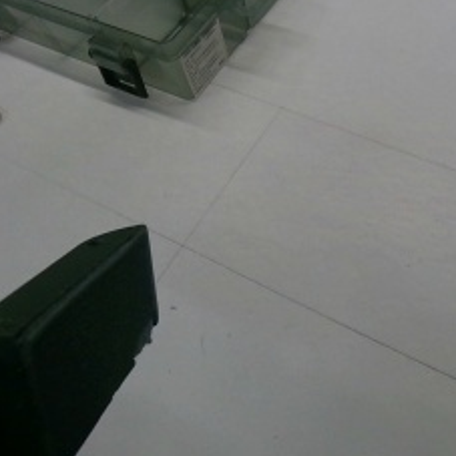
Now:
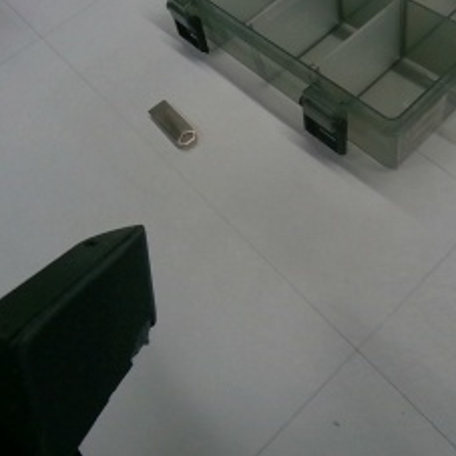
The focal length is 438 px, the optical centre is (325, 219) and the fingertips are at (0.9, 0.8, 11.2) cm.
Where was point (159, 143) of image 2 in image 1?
out of view
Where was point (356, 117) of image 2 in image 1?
[141, 54]
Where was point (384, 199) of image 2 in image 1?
[189, 125]
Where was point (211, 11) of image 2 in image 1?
out of view
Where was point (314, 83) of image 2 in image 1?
[97, 32]
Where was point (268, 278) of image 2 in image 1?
[91, 212]
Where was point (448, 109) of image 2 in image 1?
[231, 44]
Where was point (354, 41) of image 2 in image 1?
out of view
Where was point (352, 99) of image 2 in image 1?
[132, 37]
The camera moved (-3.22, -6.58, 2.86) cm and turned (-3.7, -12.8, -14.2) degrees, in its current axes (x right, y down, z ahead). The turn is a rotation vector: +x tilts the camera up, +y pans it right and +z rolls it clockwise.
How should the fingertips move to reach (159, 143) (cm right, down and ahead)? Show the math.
In image 1: out of view, so can't triangulate
Depth by eye ≈ 24.3 cm
Right of the camera = (x − centre x) × depth ÷ focal length = (159 − 325) × 24.3 ÷ 438 = -9.2 cm
Down from the camera = (y − centre y) × depth ÷ focal length = (143 − 219) × 24.3 ÷ 438 = -4.2 cm
Offset = (right, down, depth) − fingertips = (-9.2, -4.2, 24.3) − (0.9, 0.8, 11.2) = (-10.1, -5.0, 13.1) cm
Would closing now pinch that exact spot? no
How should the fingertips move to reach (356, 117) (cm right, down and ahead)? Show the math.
In image 1: (141, 54)
Lens distortion: small
Corrected for the turn = (141, 54) rotated by (3.7, 12.8, 14.2) degrees = (290, 4)
Disparity in y = 4 − 117 = -113 px
Pixels from centre = 4 − 219 = -215 px
Depth = (focal length × move down − pixels from centre × move ahead) ÷ disparity = (438 × (-6.58) − (-215) × 2.86) ÷ (-113) = (-2882.04 − (-614.9)) ÷ (-113) = -2267.14 ÷ (-113) = 20.1 cm
Right of the camera = (x − centre x) × depth ÷ focal length = (356 − 325) × 20.1 ÷ 438 = 1.4 cm
Down from the camera = (y − centre y) × depth ÷ focal length = (117 − 219) × 20.1 ÷ 438 = -4.7 cm
Offset = (right, down, depth) − fingertips = (1.4, -4.7, 20.1) − (0.9, 0.8, 11.2) = (0.5, -5.5, 8.9) cm
Would closing now pinch that exact spot? no
